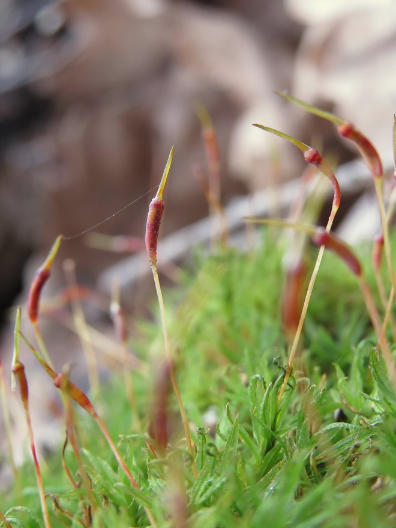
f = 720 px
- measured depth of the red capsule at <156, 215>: 3.0 centimetres.
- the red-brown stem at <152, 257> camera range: 3.1 centimetres.
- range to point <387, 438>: 3.2 centimetres.
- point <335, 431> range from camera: 3.5 centimetres.
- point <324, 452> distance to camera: 3.4 centimetres.
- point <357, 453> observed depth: 3.4 centimetres.
